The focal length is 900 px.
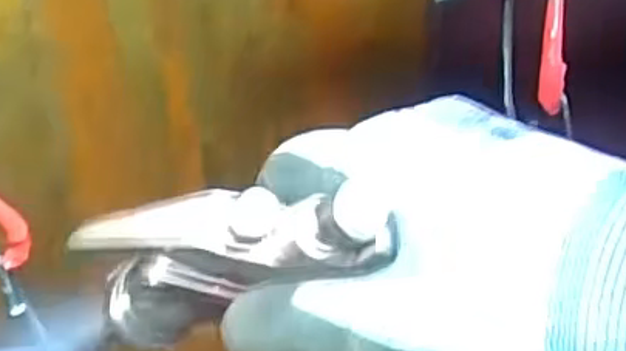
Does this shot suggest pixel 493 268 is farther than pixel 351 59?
No

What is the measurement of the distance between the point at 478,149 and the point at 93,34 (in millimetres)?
1058

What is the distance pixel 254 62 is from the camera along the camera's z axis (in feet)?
4.507

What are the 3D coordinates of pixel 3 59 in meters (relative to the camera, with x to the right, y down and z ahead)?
(-0.398, -0.150, 1.188)

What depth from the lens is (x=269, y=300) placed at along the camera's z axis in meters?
0.253

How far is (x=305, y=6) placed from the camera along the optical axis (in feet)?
4.497

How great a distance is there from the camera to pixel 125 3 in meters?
1.229

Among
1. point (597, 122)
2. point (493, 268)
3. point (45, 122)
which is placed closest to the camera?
point (493, 268)

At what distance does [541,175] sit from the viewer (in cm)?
22.9

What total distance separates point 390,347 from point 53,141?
1.109m

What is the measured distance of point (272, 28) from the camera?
1.366 m

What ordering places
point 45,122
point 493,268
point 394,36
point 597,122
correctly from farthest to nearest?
point 394,36, point 45,122, point 597,122, point 493,268

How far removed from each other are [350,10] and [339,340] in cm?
120.1

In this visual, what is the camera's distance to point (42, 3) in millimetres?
1175

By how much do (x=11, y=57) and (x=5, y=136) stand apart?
0.357 ft

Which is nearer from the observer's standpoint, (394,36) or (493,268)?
(493,268)

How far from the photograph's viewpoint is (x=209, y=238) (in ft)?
0.792

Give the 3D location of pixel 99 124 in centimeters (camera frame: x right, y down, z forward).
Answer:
(-29.8, -7.2, 128.2)

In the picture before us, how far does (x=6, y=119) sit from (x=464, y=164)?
1.085 metres

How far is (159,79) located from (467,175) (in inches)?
43.79

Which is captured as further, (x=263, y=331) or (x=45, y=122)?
(x=45, y=122)

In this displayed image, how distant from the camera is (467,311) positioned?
0.223m

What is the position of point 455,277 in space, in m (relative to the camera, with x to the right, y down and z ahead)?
(0.036, 0.026, 0.226)
